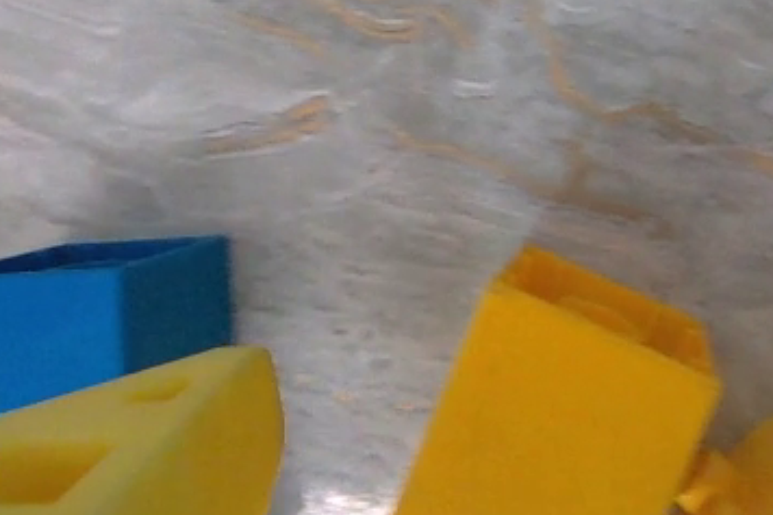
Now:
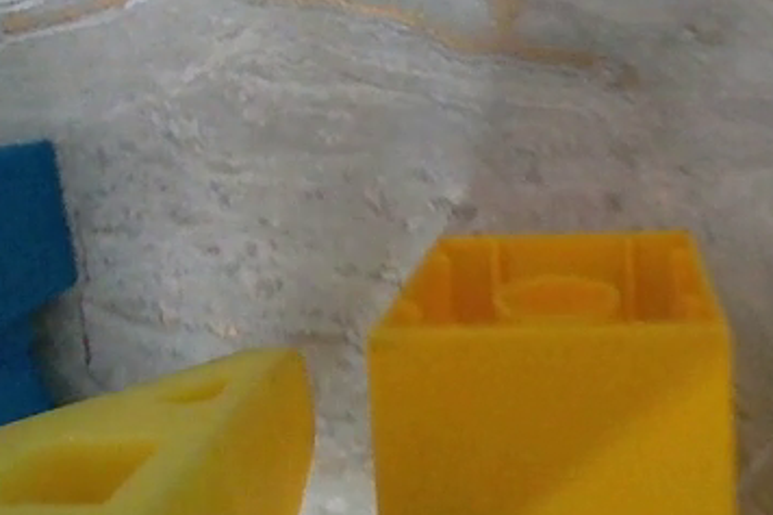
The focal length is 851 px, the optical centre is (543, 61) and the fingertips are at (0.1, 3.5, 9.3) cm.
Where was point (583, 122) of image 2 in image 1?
[628, 260]
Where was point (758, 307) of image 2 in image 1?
[750, 415]
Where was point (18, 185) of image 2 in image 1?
[198, 268]
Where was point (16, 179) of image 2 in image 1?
[198, 263]
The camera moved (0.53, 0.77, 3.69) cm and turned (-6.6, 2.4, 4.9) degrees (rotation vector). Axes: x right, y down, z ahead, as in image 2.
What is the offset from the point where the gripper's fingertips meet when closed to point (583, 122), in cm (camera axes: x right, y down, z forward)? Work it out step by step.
Same point in image 1: (628, 260)
Lens distortion: small
Without the rotation = (628, 260) rotated by (6.6, -2.4, -4.9) degrees = (603, 152)
Disparity in y = 152 − 122 = 30 px
Pixels from centre = 152 − 61 = 91 px
Depth = (focal length × move down − pixels from centre × move ahead) ÷ disparity = (851 × 0.77 − 91 × 3.69) ÷ 30 = (655.27 − 335.79) ÷ 30 = 319.48 ÷ 30 = 10.6 cm
Right of the camera = (x − centre x) × depth ÷ focal length = (583 − 543) × 10.6 ÷ 851 = 0.5 cm
Down from the camera = (y − centre y) × depth ÷ focal length = (122 − 61) × 10.6 ÷ 851 = 0.8 cm
Offset = (right, down, depth) − fingertips = (0.5, 0.8, 10.6) − (0.1, 3.5, 9.3) = (0.4, -2.7, 1.3) cm
Between the fingers? no
